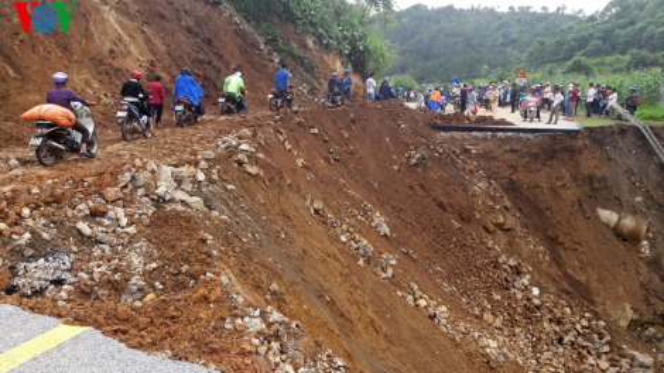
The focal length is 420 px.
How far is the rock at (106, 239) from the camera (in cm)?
403.9
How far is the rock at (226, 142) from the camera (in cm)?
663.3
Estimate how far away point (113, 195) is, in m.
4.510
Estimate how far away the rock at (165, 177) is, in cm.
505.1
